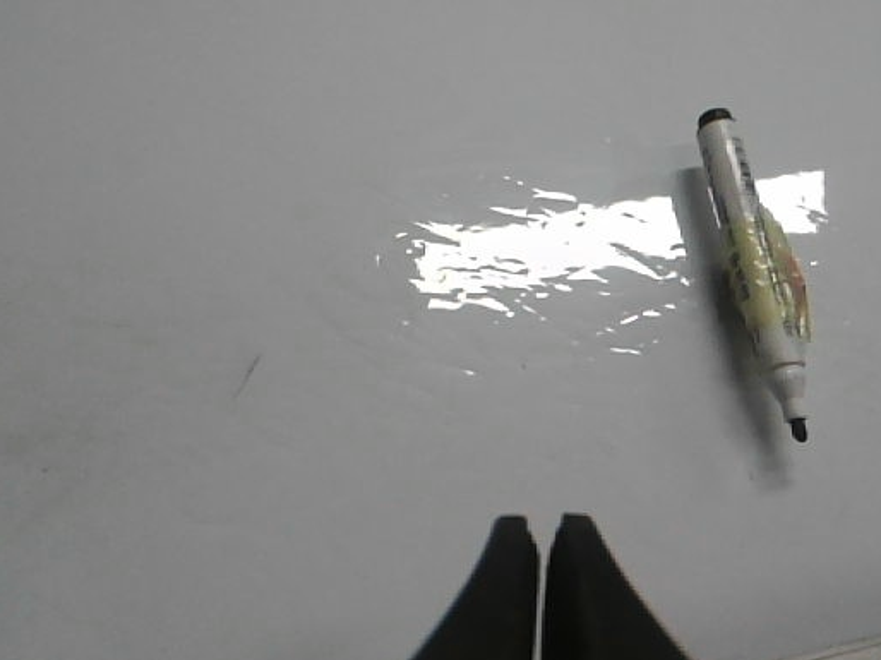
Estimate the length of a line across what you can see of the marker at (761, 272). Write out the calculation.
Physical size: about 2.5 cm
Opposite edges: (728, 286), (794, 260)
Apparent size = sqrt((794 - 728)^2 + (286 - 260)^2) = 71 px
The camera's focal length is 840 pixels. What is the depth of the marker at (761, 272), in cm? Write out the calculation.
Depth = focal length * physical size / apparent size = 840 * 2.5 / 71 = 29.6 cm
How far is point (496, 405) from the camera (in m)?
0.273
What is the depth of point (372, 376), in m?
0.273
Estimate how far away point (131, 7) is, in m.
0.315
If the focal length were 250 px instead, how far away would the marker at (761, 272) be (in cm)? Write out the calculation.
Depth = focal length * physical size / apparent size = 250 * 2.5 / 71 = 8.8 cm
